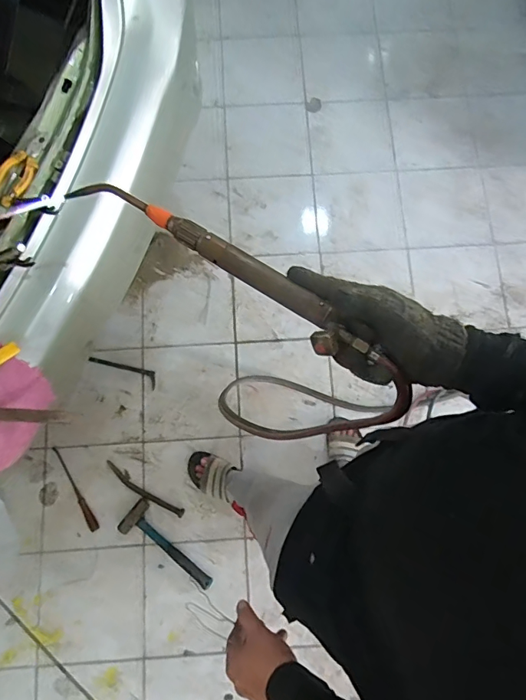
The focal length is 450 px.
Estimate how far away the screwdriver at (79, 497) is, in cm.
138.8
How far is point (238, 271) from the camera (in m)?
0.440
